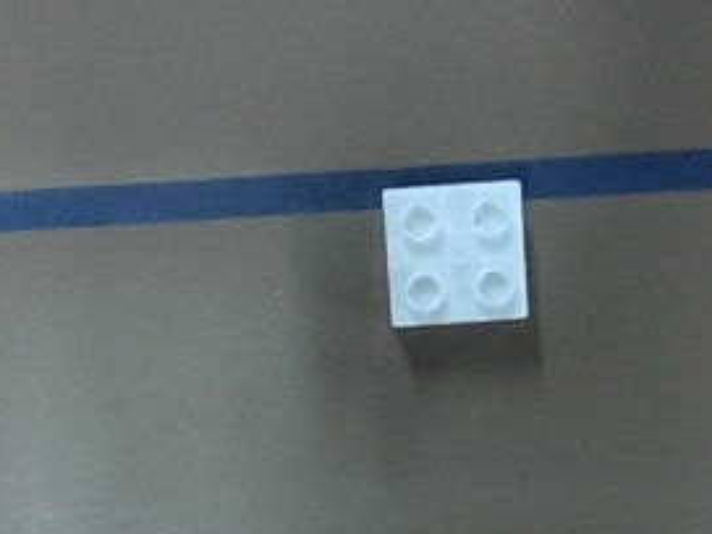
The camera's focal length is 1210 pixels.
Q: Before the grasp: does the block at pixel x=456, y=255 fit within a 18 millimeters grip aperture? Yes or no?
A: No
